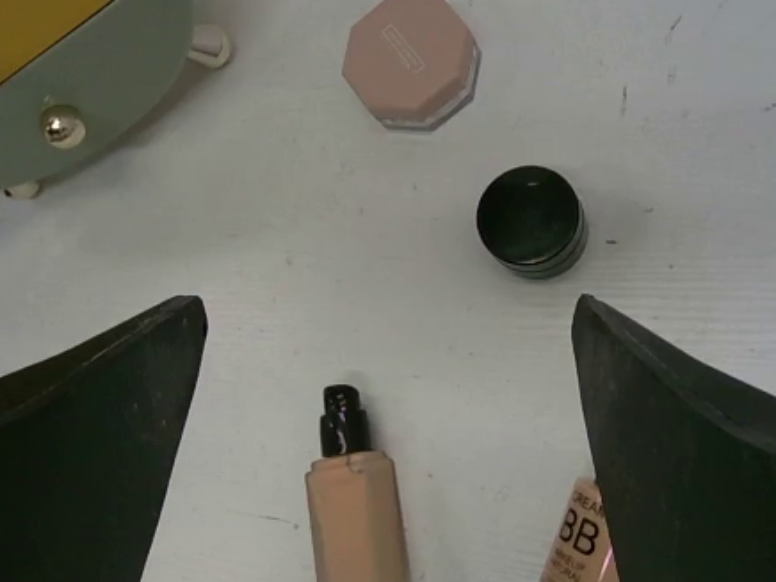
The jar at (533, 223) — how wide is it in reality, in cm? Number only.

5.1

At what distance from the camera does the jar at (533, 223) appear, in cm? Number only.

29.8

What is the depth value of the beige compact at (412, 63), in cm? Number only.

34.2

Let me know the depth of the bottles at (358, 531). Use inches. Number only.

11.4

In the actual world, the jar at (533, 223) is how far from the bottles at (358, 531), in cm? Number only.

14.9

